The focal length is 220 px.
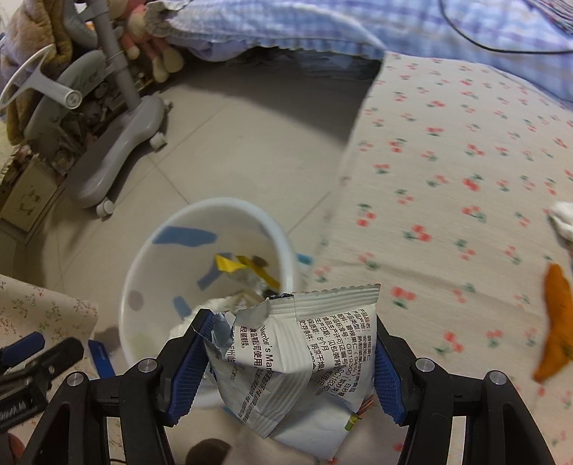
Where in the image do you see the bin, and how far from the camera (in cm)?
[140, 272], 23.3 cm

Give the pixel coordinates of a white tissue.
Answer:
(564,218)

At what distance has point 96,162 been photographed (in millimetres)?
832

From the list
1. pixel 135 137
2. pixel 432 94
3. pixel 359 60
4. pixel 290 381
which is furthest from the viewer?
pixel 135 137

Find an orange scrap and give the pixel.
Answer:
(555, 322)

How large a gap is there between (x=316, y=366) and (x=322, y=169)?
579 millimetres

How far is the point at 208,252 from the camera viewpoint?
28.5cm

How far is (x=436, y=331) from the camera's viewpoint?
0.112 m

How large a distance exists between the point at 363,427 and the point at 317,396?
4.7 centimetres

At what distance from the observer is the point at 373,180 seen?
17.6cm

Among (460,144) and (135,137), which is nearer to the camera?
(460,144)

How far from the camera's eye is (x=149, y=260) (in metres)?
0.240

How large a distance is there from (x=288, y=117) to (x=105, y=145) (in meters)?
0.870

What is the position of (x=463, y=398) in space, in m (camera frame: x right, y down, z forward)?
(0.055, 0.049, 0.051)

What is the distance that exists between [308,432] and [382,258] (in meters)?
0.107

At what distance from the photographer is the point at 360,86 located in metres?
0.739

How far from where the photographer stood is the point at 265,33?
492 millimetres

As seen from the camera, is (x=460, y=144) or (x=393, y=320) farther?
(x=460, y=144)

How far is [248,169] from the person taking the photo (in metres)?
0.679

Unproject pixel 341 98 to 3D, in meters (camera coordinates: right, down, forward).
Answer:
(0.186, -0.481, 0.734)
